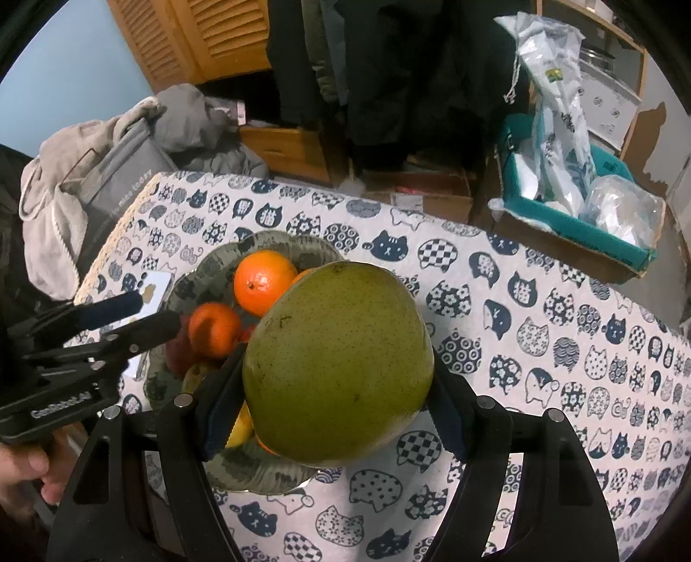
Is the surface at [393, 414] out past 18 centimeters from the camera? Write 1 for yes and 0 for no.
0
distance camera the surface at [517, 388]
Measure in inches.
About 7.2 inches
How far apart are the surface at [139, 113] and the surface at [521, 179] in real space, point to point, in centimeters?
About 84.3 centimeters
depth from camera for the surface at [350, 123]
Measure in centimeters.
About 42.2 centimeters
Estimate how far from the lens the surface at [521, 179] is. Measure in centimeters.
About 34.7 centimeters
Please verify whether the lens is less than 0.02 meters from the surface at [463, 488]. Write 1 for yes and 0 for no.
0
